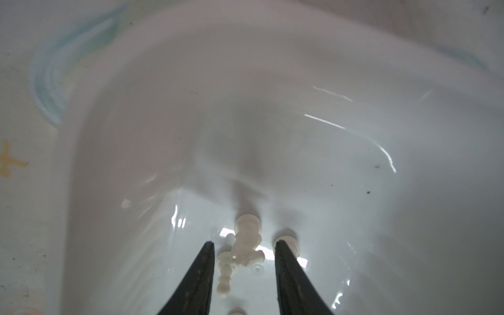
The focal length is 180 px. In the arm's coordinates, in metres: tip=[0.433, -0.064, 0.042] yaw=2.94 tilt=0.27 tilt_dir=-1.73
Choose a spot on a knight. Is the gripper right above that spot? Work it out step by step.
Knight: at (247, 243)
Where the gripper would land: (244, 227)
Gap right in the picture ~ 0.002 m
Gap up in the picture ~ -0.011 m
Picture right, in the arm's axes = (cos(yaw), sin(yaw)) = (cos(2.94), sin(2.94)) = (-0.980, 0.200)
Picture up, in the arm's axes = (-sin(yaw), cos(yaw)) = (-0.200, -0.980)
Move = gap right * picture right + gap up * picture up = 0.002 * (-0.980, 0.200) + (-0.011) * (-0.200, -0.980) = (0.000, 0.011) m
Goal = tip + move = (0.433, -0.064) + (0.000, 0.011) = (0.433, -0.053) m
Length of the move = sqrt(0.000**2 + 0.011**2) = 0.011 m
Lined up (within 0.02 m)? 0.011 < 0.02, so yes
